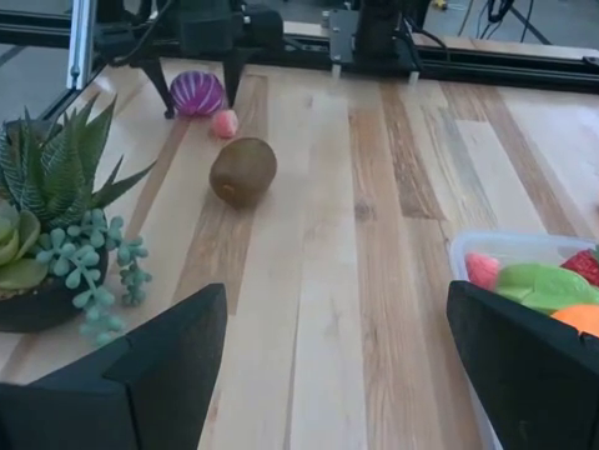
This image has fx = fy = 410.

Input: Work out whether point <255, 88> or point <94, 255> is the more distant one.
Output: Point <255, 88>.
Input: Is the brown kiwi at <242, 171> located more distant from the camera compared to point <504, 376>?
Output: Yes.
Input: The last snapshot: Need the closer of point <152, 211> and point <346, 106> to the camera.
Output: Point <152, 211>.
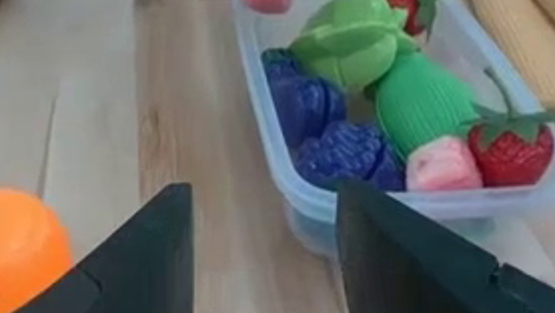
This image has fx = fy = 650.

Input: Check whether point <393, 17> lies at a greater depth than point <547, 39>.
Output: No.
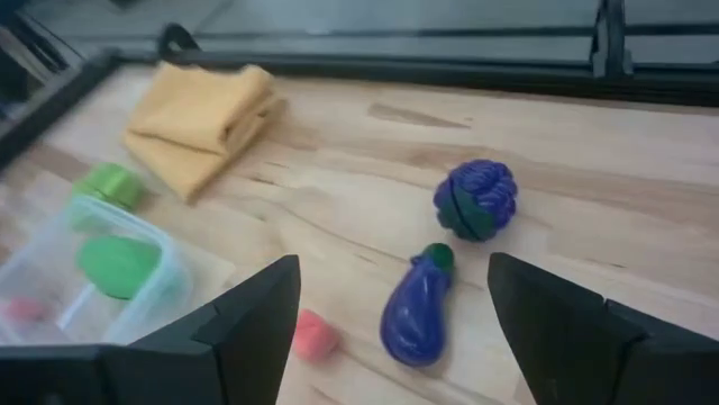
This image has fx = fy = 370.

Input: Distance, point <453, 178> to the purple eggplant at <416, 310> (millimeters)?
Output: 81 mm.
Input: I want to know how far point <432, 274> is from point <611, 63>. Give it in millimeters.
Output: 202 mm.
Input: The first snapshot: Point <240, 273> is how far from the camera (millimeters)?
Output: 306 mm.
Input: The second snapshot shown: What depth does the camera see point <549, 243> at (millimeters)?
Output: 307 mm.
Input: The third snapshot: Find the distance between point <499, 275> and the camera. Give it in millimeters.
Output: 99 mm.
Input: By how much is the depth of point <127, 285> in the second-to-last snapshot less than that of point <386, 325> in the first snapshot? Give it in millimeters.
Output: 213 mm.
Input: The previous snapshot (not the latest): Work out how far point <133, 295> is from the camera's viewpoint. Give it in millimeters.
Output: 68 mm.
